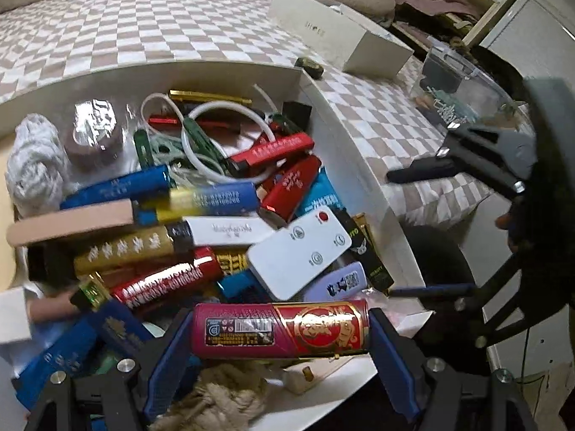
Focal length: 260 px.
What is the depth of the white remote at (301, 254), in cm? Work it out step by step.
Actual size ≈ 3.8 cm
Opposite edges: (282, 228), (317, 275)
Size in the image = √((317 − 282)² + (275 − 228)²) = 59 px
Depth = focal length × actual size ÷ size in the image = 260 × 3.8 ÷ 59 = 16.7 cm
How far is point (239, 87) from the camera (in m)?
0.21
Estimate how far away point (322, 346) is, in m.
0.10
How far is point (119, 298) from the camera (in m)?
0.12
